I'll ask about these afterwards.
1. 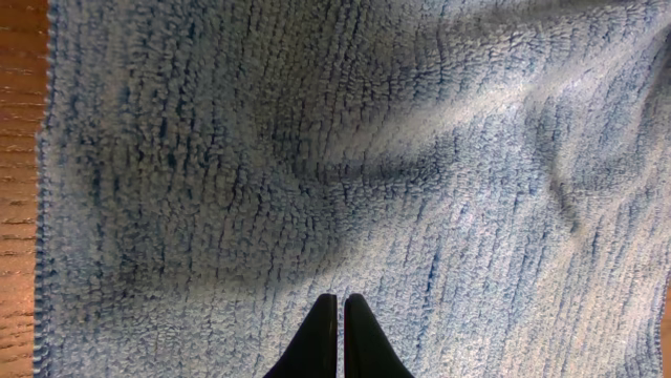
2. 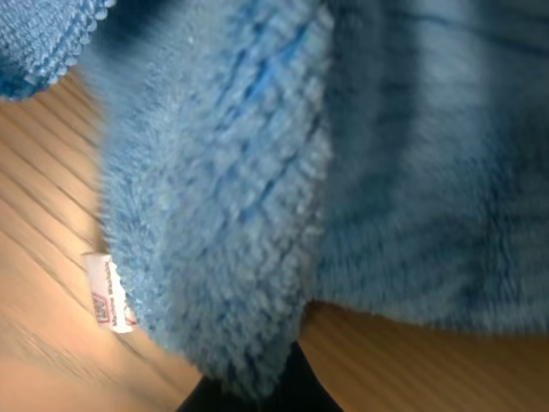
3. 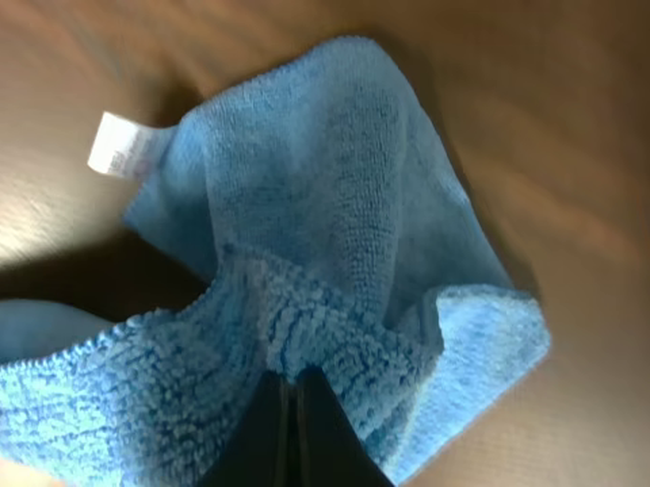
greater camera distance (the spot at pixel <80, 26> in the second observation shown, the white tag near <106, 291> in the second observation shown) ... the white tag near <106, 291> in the second observation shown
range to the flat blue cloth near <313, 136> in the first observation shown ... 0.104 metres
